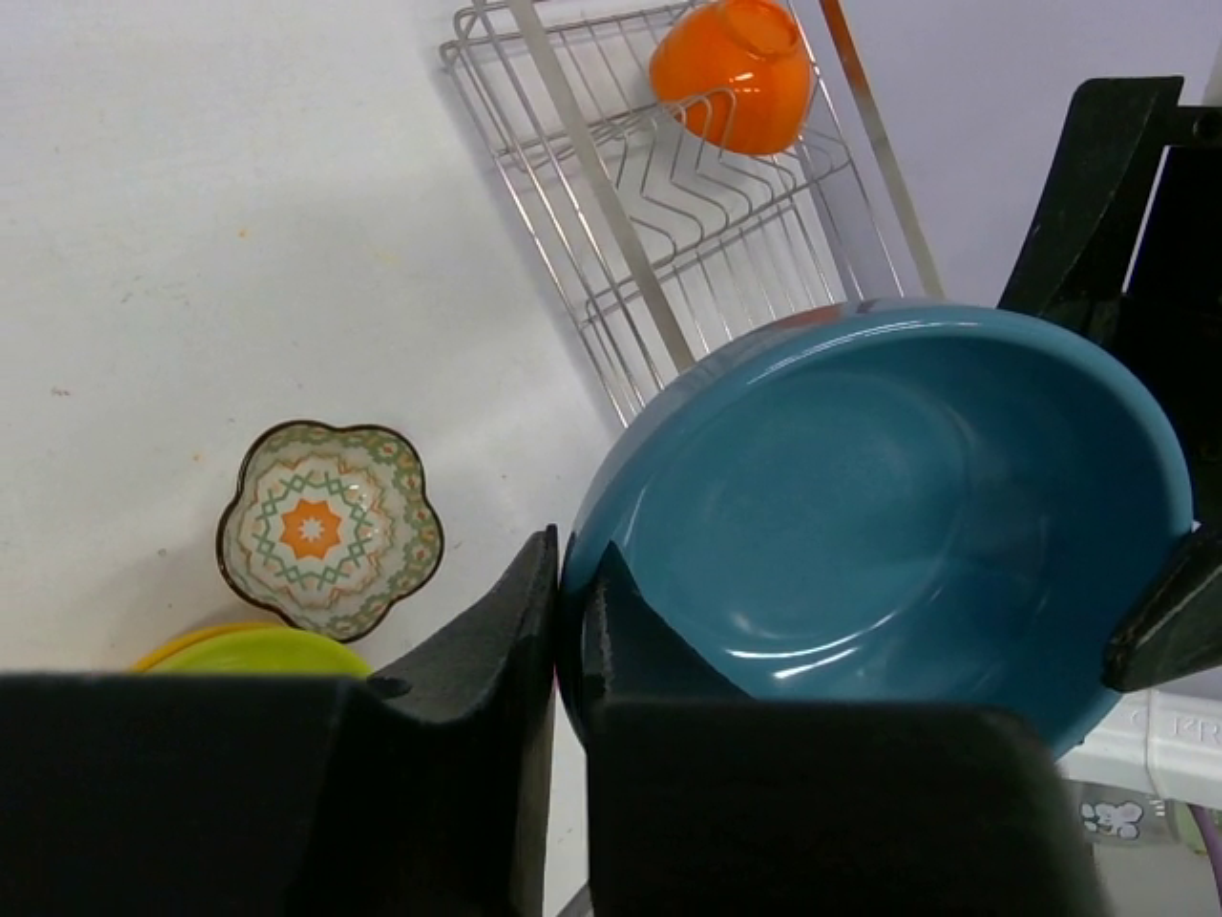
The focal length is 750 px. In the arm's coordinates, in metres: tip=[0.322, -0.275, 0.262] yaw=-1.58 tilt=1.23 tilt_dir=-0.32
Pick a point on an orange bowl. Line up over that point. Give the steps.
Orange bowl: at (732, 71)
Spot straight below the gripper: (255, 591)
Gap right in the image ≈ 0.227 m
Gap up in the image ≈ 0.335 m
Image right, in the arm's axes = (cos(yaw), sin(yaw)) = (cos(-1.58), sin(-1.58)) = (-0.009, -1.000)
Image up, in the arm's axes = (-sin(yaw), cos(yaw)) = (1.000, -0.009)
Move = gap right × image right + gap up × image up = 0.227 × (-0.009, -1.000) + 0.335 × (1.000, -0.009) = (0.333, -0.230) m
New position = tip + move = (0.322, -0.275) + (0.333, -0.230) = (0.655, -0.505) m
Distance to move = √(0.333² + (-0.230)²) = 0.405 m
Lined up before moving (within 0.02 m)? 0.405 ≥ 0.02, so no
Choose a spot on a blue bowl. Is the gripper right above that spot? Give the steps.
Blue bowl: at (913, 505)
Spot straight below the gripper: (255, 591)
Gap right in the image ≈ 0.062 m
Gap up in the image ≈ 0.013 m
Image right, in the arm's axes = (cos(yaw), sin(yaw)) = (cos(-1.58), sin(-1.58)) = (-0.009, -1.000)
Image up, in the arm's axes = (-sin(yaw), cos(yaw)) = (1.000, -0.009)
Move = gap right × image right + gap up × image up = 0.062 × (-0.009, -1.000) + 0.013 × (1.000, -0.009) = (0.012, -0.062) m
New position = tip + move = (0.322, -0.275) + (0.012, -0.062) = (0.334, -0.337) m
Distance to move = √(0.012² + (-0.062)²) = 0.063 m
Lined up (within 0.02 m)? 0.063 ≥ 0.02, so no
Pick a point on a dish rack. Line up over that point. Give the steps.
Dish rack: at (680, 243)
Spot straight below the gripper: (255, 591)
Gap right in the image ≈ 0.267 m
Gap up in the image ≈ 0.263 m
Image right, in the arm's axes = (cos(yaw), sin(yaw)) = (cos(-1.58), sin(-1.58)) = (-0.009, -1.000)
Image up, in the arm's axes = (-sin(yaw), cos(yaw)) = (1.000, -0.009)
Move = gap right × image right + gap up × image up = 0.267 × (-0.009, -1.000) + 0.263 × (1.000, -0.009) = (0.261, -0.269) m
New position = tip + move = (0.322, -0.275) + (0.261, -0.269) = (0.583, -0.544) m
Distance to move = √(0.261² + (-0.269)²) = 0.375 m
Lined up before moving (within 0.02 m)? 0.375 ≥ 0.02, so no
